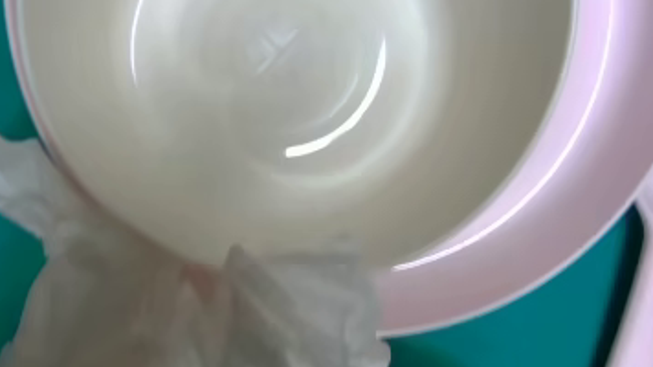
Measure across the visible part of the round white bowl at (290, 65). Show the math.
Actual size ≈ 12.0 cm
Opposite edges: (24, 89), (556, 89)
Apparent size = 556 - 24 = 532 px
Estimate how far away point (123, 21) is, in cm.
16.5
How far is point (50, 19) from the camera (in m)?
0.145
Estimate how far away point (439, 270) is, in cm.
17.4
